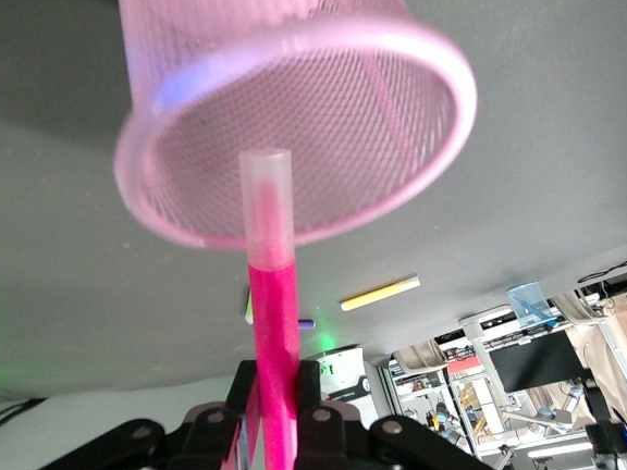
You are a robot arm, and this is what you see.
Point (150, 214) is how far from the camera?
14.5 centimetres

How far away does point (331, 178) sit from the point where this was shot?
16.3 centimetres

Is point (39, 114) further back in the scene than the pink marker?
yes

